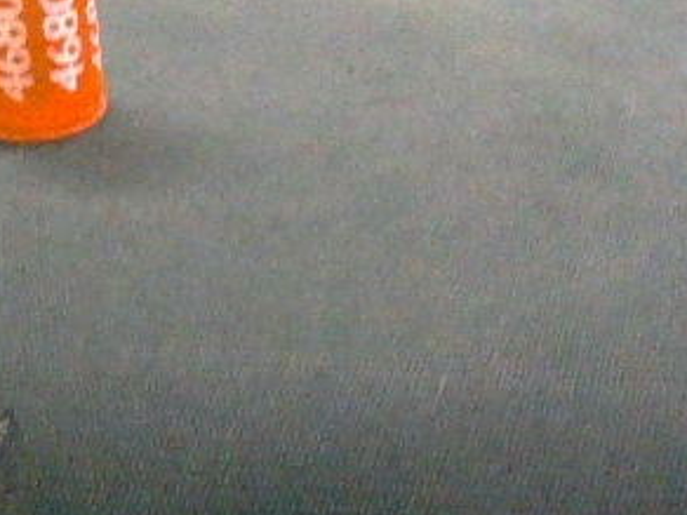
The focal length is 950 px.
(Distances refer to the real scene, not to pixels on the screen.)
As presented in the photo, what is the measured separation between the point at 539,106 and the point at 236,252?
15.0 cm

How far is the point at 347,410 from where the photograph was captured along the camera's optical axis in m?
0.220

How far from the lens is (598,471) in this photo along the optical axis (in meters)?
0.219

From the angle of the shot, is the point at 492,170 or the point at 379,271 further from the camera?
the point at 492,170

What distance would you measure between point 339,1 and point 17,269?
0.861ft

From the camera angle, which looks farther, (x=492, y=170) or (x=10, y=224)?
(x=492, y=170)

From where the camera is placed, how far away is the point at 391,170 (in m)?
0.303

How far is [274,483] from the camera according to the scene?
21.5 centimetres

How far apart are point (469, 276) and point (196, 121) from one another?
12.3 cm

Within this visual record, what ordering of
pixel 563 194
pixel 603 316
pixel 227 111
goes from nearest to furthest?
1. pixel 603 316
2. pixel 563 194
3. pixel 227 111

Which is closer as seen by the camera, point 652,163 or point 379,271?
point 379,271

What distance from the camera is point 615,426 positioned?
0.223 m

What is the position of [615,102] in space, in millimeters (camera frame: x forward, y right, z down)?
(360, 102, -58)

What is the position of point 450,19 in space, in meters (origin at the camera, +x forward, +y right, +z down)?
(0.440, 0.049, -0.110)

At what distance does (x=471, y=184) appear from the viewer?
0.297m

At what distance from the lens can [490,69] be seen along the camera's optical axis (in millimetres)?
385

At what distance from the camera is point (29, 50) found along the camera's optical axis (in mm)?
289

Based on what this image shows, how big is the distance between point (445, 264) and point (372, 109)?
0.105 metres

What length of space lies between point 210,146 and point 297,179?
0.036 meters

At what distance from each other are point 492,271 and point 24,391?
123mm

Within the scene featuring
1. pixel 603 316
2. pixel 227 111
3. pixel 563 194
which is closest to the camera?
pixel 603 316

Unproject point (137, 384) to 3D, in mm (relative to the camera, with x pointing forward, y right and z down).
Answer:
(215, -47, 29)

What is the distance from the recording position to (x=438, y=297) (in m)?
0.245
